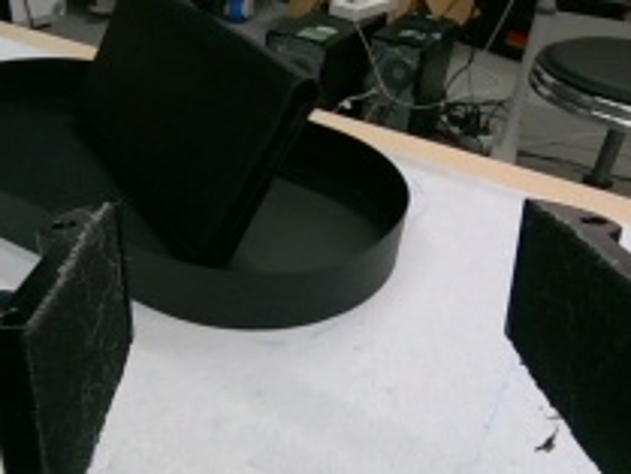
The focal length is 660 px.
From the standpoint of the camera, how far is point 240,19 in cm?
285.2

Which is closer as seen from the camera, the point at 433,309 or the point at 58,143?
the point at 433,309

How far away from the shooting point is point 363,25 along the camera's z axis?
1741 mm

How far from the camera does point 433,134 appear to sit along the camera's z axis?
2010 mm

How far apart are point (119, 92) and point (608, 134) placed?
3.064 feet

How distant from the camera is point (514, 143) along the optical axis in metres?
1.820

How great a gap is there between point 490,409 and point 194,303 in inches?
4.79

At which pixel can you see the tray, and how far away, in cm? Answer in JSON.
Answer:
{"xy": [4, 149], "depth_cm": 38.0}

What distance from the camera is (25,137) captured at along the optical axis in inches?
15.54

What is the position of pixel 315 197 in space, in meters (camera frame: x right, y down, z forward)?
(-0.001, -0.021, 0.367)

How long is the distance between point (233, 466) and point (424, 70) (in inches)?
64.62

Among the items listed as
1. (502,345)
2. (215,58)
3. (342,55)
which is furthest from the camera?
(342,55)

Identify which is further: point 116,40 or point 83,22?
point 83,22

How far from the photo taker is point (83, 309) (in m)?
0.089

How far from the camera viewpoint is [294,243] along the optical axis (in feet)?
1.076

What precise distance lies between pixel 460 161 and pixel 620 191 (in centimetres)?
156.0

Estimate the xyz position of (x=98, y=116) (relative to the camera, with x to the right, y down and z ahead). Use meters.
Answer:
(-0.128, -0.071, 0.382)

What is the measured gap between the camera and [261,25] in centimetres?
276.3
